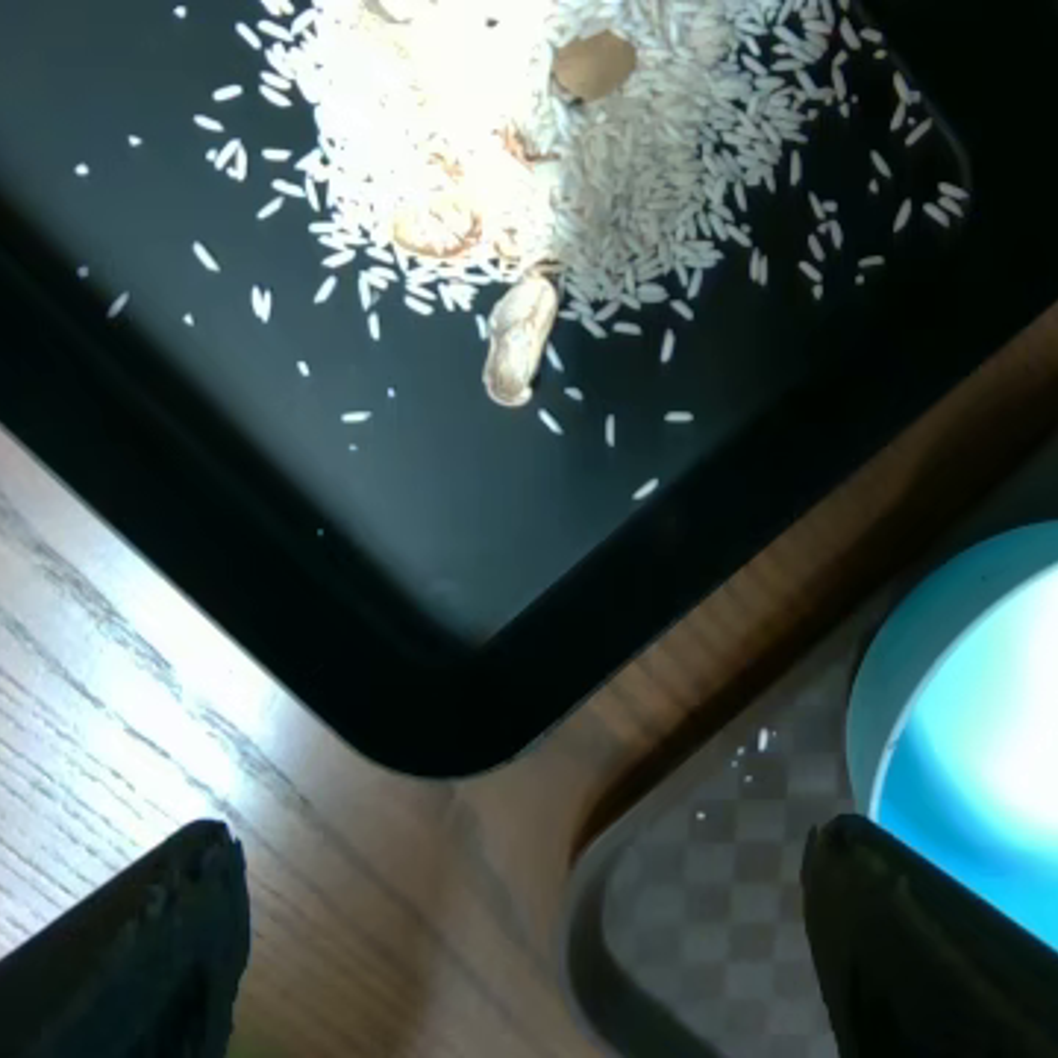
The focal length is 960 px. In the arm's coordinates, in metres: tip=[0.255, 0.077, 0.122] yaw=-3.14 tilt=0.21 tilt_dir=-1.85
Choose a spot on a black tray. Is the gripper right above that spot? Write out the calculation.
Black tray: pixel (442, 574)
Going straight down, the gripper lands at: (481, 535)
Gap right in the picture ≈ -0.009 m
Gap up in the picture ≈ -0.010 m
Picture right, in the arm's axes = (cos(yaw), sin(yaw)) = (cos(-3.14), sin(-3.14)) = (-1.000, -0.002)
Picture up, in the arm's axes = (-sin(yaw), cos(yaw)) = (0.002, -1.000)
Move = gap right × picture right + gap up × picture up = -0.009 × (-1.000, -0.002) + (-0.010) × (0.002, -1.000) = (0.009, 0.010) m
Target = tip + move = (0.255, 0.077) + (0.009, 0.010) = (0.264, 0.087) m
Distance to move = √(0.009² + 0.010²) = 0.013 m
Lined up (within 0.02 m)? 0.013 < 0.02, so yes
